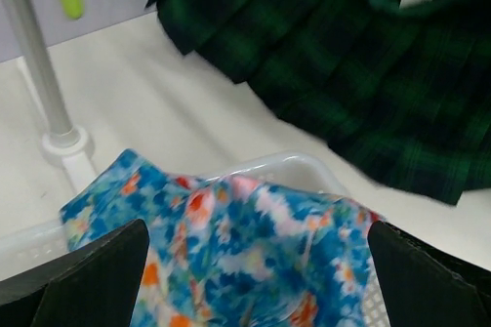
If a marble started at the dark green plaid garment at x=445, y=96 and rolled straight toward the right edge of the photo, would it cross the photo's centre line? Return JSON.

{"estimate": "no"}

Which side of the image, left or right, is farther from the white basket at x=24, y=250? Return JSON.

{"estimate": "right"}

